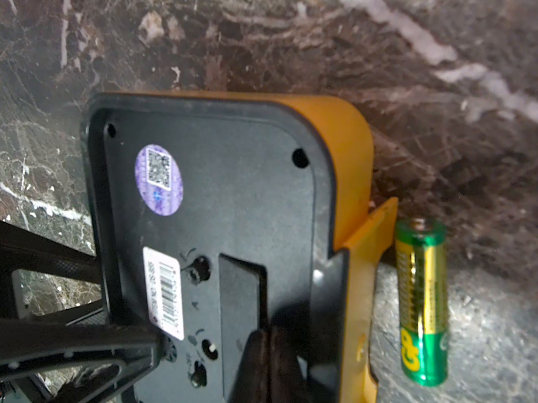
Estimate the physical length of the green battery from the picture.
0.050 m

